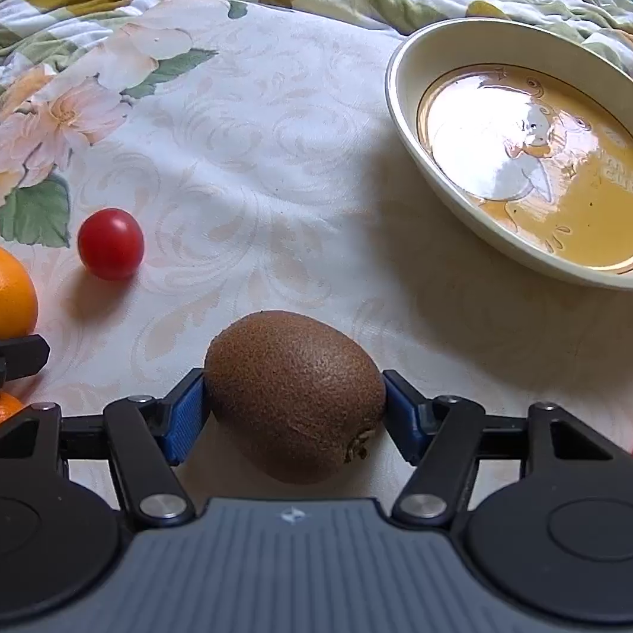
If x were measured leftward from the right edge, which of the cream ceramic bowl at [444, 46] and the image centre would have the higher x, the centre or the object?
The centre

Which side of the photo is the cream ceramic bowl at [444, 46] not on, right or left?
Left

